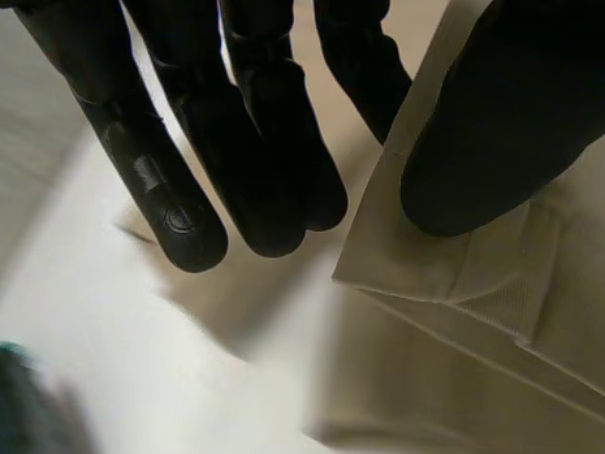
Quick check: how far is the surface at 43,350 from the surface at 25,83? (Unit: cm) They're about 37.3 cm apart.
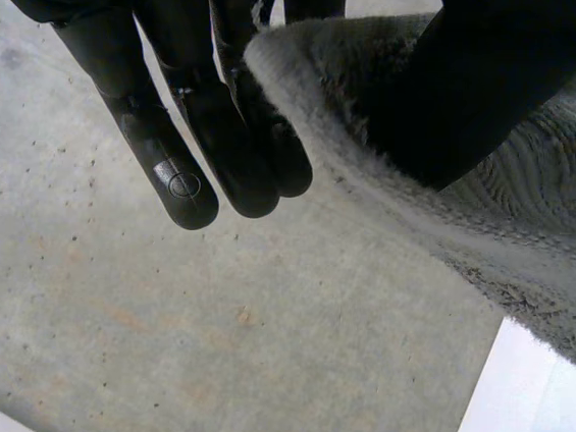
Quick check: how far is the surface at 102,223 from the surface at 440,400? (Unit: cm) They're about 66.9 cm apart.
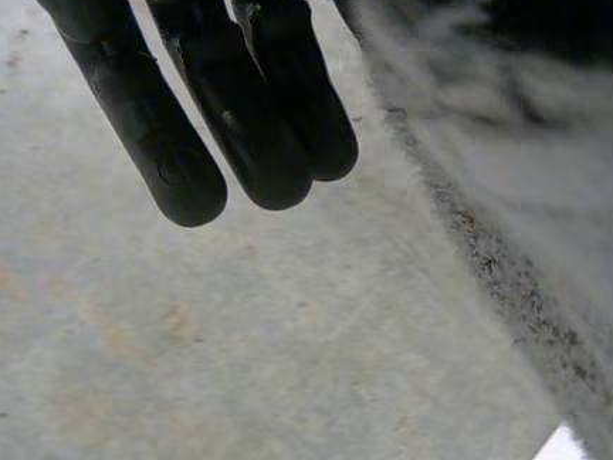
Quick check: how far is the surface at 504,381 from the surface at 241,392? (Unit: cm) They're about 30.6 cm apart.
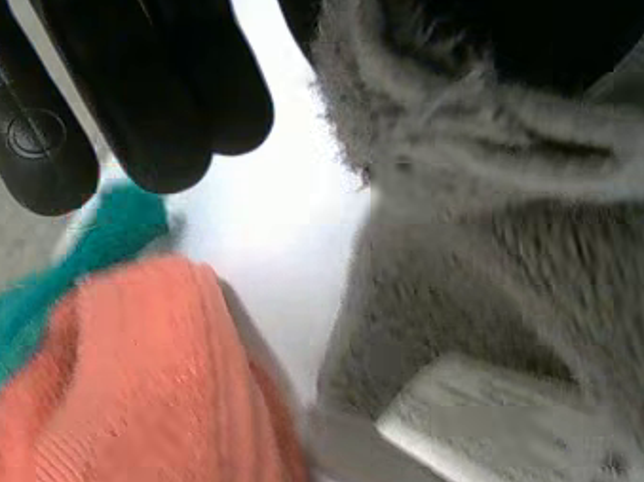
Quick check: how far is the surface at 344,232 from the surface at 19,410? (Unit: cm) They're about 12.1 cm apart.
